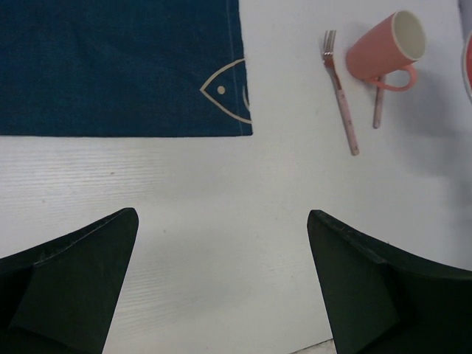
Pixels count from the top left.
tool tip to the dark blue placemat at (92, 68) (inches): 11
